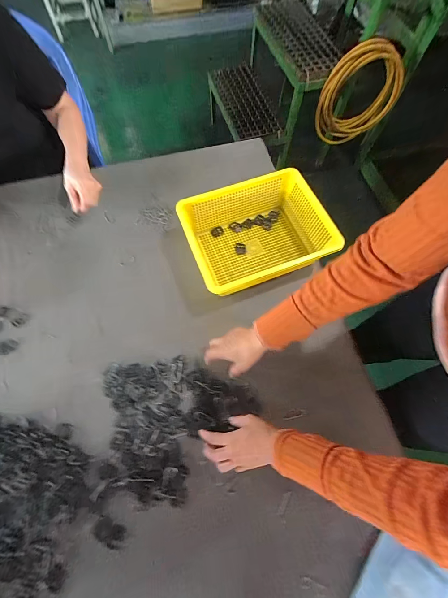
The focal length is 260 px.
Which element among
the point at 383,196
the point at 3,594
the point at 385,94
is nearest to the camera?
the point at 3,594

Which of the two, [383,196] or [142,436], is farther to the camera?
[383,196]

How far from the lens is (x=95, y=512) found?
1.461ft

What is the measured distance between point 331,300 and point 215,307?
27.9cm

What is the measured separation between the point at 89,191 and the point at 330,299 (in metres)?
0.585

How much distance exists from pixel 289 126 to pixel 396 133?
0.842 metres

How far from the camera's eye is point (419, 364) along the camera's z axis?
58.4cm

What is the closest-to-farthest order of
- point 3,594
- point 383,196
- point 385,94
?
point 3,594 → point 385,94 → point 383,196

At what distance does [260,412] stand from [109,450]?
0.295 metres

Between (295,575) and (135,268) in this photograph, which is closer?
(295,575)

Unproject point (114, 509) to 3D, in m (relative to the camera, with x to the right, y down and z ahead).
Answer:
(-0.190, 0.365, 0.445)

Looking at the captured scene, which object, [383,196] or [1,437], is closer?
[1,437]

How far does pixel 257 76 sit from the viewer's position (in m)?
1.522

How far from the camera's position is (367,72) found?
114.9cm

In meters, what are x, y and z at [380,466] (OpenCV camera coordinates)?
(0.180, 0.192, 0.295)

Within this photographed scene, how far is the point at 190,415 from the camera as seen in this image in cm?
49.9

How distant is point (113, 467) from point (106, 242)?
48.1cm

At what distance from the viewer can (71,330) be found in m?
0.570

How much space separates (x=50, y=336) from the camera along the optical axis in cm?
56.9

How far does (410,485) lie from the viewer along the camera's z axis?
264 millimetres

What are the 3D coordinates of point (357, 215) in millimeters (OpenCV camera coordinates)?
(1052, -654, 2022)

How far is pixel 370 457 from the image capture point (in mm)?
312

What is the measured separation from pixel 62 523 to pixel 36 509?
0.054m
